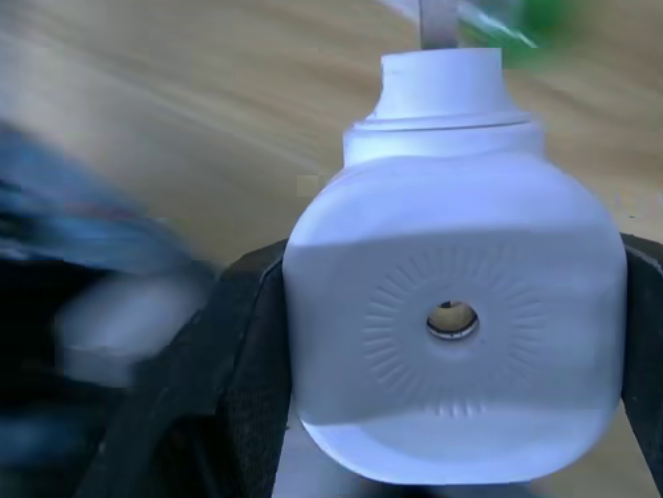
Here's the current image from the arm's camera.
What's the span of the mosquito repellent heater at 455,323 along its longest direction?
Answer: Around 0.086m.
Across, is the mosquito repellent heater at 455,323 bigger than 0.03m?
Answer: Yes.
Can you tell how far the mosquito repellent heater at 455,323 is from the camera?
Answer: Around 0.086m.
